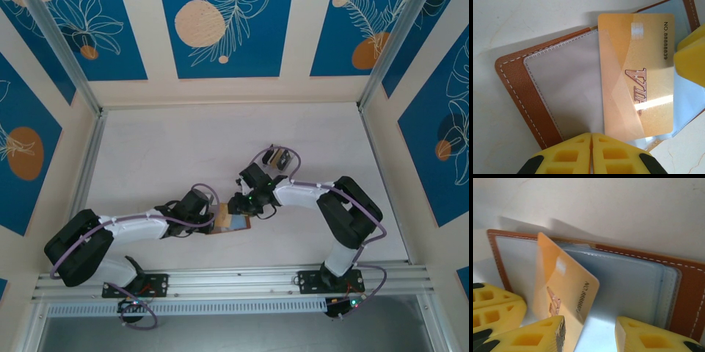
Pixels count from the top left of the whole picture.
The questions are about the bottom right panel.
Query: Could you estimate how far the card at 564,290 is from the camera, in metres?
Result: The depth is 0.100 metres.
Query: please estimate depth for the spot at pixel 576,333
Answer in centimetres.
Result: Depth: 10.5 centimetres.
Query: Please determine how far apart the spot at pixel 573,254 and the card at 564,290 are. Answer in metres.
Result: Looks like 0.024 metres.
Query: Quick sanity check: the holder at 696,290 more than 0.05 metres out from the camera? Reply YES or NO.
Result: YES
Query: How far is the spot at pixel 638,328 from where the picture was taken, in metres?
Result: 0.074 metres, roughly.
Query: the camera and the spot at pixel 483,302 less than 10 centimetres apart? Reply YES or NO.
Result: NO
